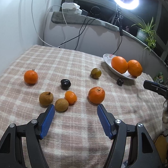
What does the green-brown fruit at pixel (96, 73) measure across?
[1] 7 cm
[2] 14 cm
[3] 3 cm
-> 3
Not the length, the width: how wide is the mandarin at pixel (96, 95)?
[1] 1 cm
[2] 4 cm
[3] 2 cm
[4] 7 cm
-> 2
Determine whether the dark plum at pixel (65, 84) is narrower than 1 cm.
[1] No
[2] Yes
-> 1
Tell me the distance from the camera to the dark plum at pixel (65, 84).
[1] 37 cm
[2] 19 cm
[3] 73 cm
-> 2
